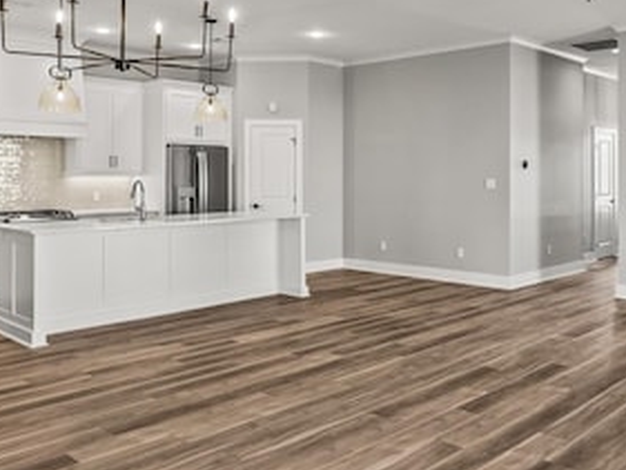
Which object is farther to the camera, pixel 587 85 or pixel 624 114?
pixel 587 85

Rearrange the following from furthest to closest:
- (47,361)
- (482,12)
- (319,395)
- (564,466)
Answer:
1. (482,12)
2. (47,361)
3. (319,395)
4. (564,466)

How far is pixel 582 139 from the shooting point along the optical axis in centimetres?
904

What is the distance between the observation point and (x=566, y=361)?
4611mm

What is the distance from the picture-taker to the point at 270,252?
727 centimetres

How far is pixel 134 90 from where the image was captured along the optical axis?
834 centimetres

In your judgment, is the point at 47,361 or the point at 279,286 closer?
the point at 47,361

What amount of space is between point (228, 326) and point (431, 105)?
4.00 m

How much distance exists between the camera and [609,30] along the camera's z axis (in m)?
6.95

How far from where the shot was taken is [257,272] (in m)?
7.15

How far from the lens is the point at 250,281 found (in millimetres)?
7089

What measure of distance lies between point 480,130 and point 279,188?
2.71m

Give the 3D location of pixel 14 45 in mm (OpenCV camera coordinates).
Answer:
(-3092, -2002, 7350)

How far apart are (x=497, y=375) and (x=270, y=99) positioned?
5.49 metres

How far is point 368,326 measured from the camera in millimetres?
5797

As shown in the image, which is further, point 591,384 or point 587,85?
point 587,85

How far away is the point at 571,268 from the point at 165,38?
574cm

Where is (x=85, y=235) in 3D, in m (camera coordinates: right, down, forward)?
(-1.81, -0.02, 5.77)

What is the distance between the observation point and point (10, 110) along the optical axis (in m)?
7.22

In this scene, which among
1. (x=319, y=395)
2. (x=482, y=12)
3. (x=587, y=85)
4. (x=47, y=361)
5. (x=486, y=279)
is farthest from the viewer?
(x=587, y=85)

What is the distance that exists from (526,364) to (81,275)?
355 centimetres

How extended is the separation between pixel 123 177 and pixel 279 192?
6.27 ft

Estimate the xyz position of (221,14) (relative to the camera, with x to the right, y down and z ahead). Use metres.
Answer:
(-0.86, -2.13, 6.53)
